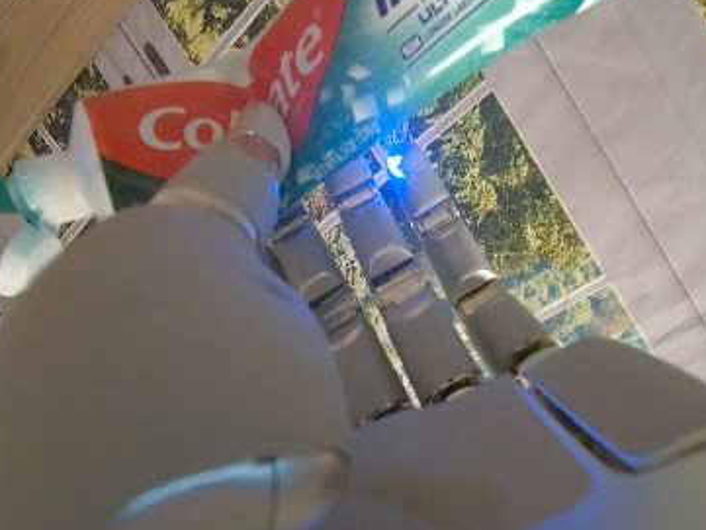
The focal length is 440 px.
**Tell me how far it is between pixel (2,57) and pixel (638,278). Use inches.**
25.0 inches

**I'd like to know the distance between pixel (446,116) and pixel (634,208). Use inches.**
7.3 inches

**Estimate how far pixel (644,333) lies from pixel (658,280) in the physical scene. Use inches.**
1.9 inches

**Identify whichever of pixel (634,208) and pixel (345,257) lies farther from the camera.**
pixel (345,257)

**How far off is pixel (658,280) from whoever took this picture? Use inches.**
15.0 inches

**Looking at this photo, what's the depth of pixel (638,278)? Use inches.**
15.2 inches

